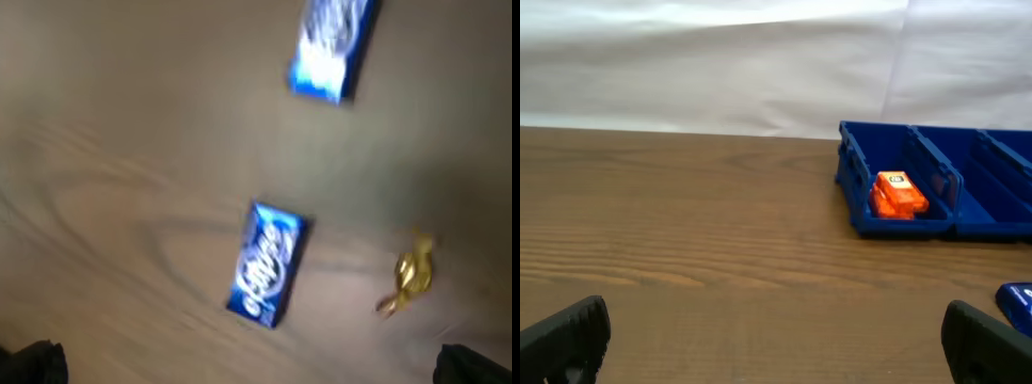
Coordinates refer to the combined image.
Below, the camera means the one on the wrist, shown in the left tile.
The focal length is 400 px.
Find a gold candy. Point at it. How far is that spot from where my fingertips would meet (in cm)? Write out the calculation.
Where the fingertips would meet: pixel (255, 345), depth: about 9.9 cm
Gold candy: pixel (411, 273), depth: about 23.4 cm
Forward = object depth - fingertip depth = 23.4 - 9.9 = 13.5 cm
Right of the fingertips: about 9.2 cm
Down from the fingertips: about 0.0 cm
Straight-line distance = sqrt(forward^2 + right^2 + down^2) = sqrt(13.5^2 + 9.2^2 + 0.0^2) = 16.3 cm
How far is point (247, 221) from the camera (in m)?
0.277
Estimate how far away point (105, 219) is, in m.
0.320
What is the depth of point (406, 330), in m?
0.248
